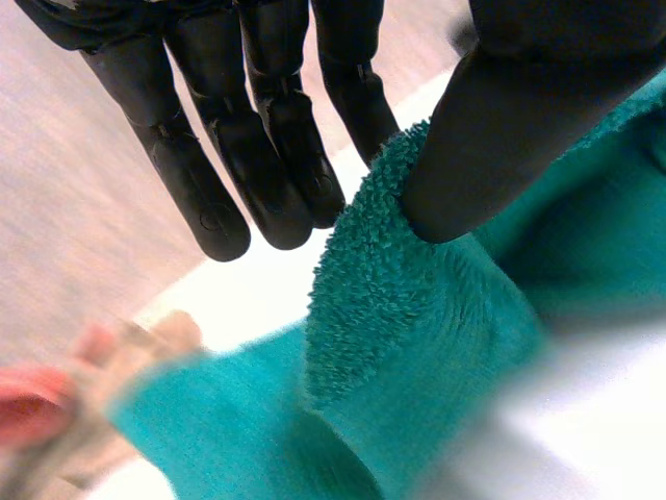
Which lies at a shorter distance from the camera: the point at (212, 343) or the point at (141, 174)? The point at (212, 343) is closer.
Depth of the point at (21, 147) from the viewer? The depth is 55.3 centimeters.
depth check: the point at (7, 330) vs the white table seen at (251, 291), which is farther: I think the point at (7, 330).
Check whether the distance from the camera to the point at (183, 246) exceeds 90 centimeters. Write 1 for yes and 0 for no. 0
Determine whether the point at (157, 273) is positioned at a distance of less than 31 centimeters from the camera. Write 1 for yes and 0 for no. 0
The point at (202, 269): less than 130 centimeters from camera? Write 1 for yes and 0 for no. 1
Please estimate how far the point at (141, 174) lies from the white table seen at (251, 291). approx 36.7 centimeters
